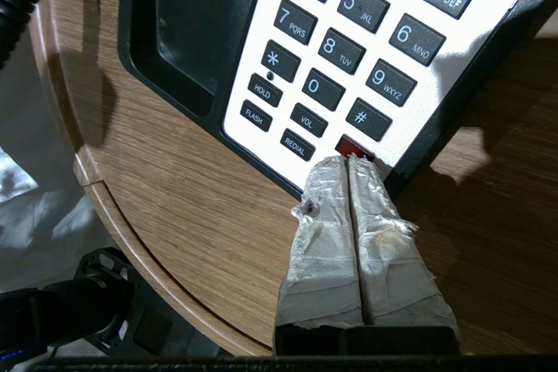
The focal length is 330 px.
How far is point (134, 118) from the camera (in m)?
0.202
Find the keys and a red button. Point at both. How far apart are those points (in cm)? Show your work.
Keys: at (325, 88), depth: about 11.4 cm
Red button: at (352, 146), depth: about 11.7 cm
Difference across the image: about 2.2 cm
Depth difference = 11.7 - 11.4 = 0.3 cm
Distance = sqrt(difference across the image^2 + depth difference^2) = sqrt(2.2^2 + 0.3^2) = 2.2 cm
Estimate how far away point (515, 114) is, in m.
0.116
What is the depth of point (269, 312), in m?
0.206
